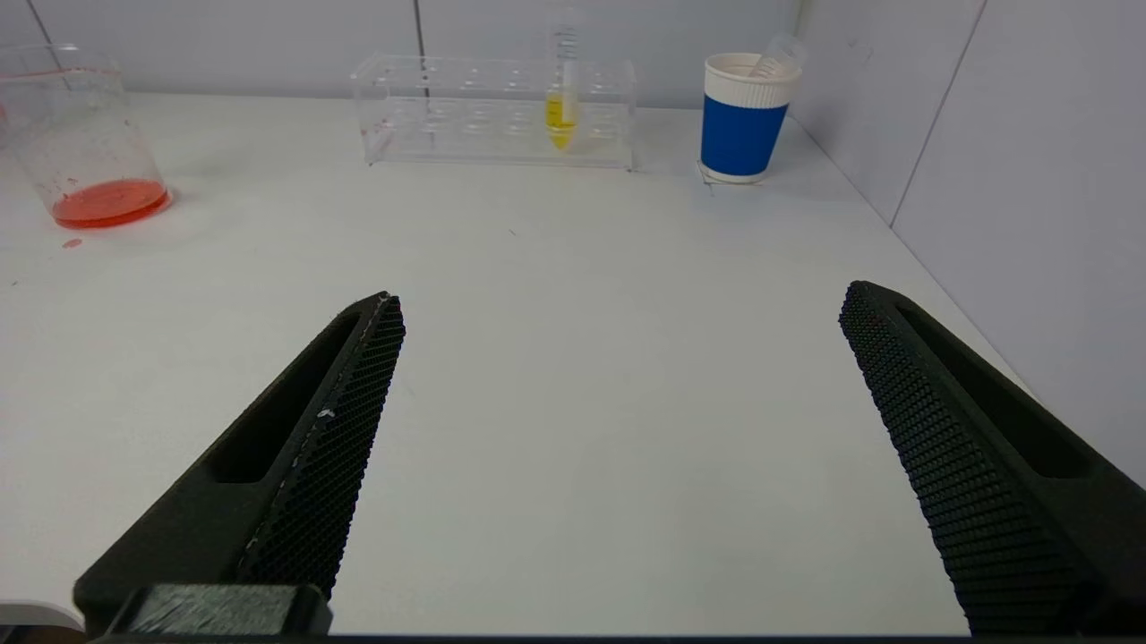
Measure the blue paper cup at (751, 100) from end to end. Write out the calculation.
Physical span ≈ 11.1 cm
Edge pixels: (746, 182), (754, 54)
Apparent span = √((754 − 746)² + (182 − 54)²) = 128 px
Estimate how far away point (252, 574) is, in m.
0.067
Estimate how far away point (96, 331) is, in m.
0.326
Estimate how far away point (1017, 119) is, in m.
0.328
